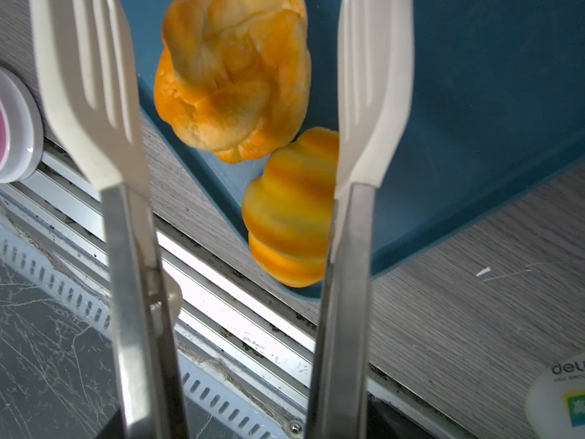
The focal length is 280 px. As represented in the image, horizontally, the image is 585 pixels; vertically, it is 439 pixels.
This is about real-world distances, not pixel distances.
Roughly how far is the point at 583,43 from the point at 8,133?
0.34 metres

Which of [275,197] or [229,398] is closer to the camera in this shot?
[275,197]

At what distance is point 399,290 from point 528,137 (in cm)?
10.5

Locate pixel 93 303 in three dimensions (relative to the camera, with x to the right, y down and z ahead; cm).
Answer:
(-18.3, 7.2, 23.4)

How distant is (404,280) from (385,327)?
0.04m

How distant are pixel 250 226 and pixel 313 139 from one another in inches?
2.19

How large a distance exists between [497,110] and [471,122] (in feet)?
0.04

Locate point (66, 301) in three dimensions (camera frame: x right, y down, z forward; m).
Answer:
(-0.215, 0.073, 0.238)

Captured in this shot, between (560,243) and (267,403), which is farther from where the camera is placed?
(267,403)

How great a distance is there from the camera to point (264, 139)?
0.14 meters

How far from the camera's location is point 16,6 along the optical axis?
170mm

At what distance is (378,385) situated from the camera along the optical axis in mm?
229

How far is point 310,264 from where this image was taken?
0.15 meters

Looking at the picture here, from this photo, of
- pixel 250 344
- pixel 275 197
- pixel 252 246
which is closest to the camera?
pixel 275 197

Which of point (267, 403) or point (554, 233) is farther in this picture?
point (267, 403)

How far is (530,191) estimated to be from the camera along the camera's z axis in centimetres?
16.6

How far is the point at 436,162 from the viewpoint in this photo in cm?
17.3

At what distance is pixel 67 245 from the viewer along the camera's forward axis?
22.0 cm

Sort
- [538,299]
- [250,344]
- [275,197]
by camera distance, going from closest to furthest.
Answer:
[275,197] < [538,299] < [250,344]

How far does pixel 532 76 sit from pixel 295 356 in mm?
215

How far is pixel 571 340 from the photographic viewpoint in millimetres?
202

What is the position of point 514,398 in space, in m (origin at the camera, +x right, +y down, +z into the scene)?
(0.146, 0.112, 0.219)

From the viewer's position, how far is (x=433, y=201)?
180 mm
